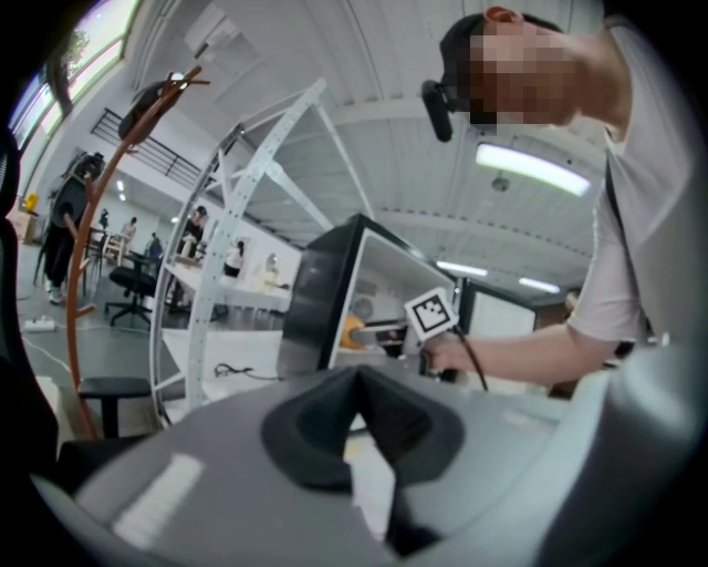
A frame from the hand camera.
> Assess if the spot at (229,384) is at a larger distance from the camera than the fruit at (349,330).
Yes
> I'm wondering how far the spot at (478,316) is from the fruit at (349,330). [cm]
40.9 centimetres
> Depth reading at the spot at (303,271), in cm?
49.3 centimetres
> How far is the spot at (229,384) located from the spot at (419,162), in cm?
244.7 centimetres
> Estimate depth: the spot at (419,162). [cm]
165.8 centimetres
> Work out how much farther the spot at (496,270) lies from the camera than the spot at (478,316) does. [cm]
322.7 centimetres
> What distance separates the spot at (382,216) from the camera, in cm?
293.3 centimetres
